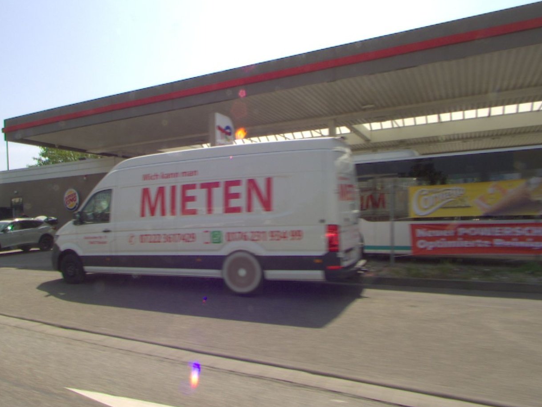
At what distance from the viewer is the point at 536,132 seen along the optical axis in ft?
74.2

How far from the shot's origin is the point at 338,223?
743cm

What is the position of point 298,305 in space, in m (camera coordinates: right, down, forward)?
(0.46, 1.68, 7.57)

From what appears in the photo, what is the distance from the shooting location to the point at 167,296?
8.38 metres

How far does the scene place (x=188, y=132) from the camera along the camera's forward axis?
61.1ft

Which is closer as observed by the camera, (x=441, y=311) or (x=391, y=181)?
(x=441, y=311)

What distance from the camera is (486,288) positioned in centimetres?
842

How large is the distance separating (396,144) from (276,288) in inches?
675

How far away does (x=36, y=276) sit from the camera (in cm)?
1127

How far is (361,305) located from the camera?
7.58m

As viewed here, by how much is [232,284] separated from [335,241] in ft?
6.74

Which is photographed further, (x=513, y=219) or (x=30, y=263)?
(x=30, y=263)

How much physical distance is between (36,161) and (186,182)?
137ft

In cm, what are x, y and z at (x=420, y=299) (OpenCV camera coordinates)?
(259, 162, 801)

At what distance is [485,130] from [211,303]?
1866 cm

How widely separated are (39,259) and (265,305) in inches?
489

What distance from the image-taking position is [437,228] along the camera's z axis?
34.5 ft

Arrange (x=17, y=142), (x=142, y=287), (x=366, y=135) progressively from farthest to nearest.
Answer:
(x=366, y=135) > (x=17, y=142) > (x=142, y=287)

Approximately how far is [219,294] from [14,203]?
23.1 metres

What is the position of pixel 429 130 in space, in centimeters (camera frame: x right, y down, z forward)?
(769, -339, 2295)

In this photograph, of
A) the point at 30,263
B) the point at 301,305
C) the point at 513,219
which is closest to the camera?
the point at 301,305

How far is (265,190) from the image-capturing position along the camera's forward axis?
7.94m

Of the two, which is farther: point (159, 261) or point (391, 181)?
point (391, 181)
